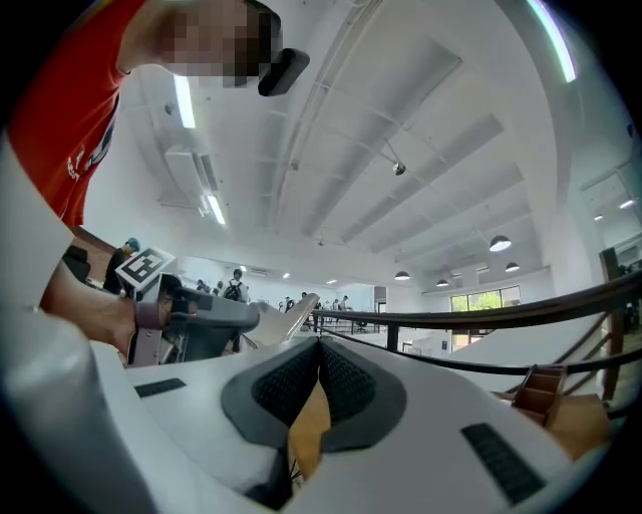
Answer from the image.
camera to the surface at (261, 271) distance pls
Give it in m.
Approximately 5.02 m
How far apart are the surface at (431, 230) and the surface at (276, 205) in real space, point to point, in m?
Approximately 4.66 m
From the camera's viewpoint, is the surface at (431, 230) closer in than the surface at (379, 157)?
No
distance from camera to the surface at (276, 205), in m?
Approximately 3.56 m
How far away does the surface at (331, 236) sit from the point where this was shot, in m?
Approximately 5.34 m
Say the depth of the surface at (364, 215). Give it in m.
Approximately 4.24 m
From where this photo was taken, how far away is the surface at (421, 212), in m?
Approximately 3.66 m
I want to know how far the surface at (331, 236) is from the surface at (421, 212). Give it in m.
Approximately 2.98 m
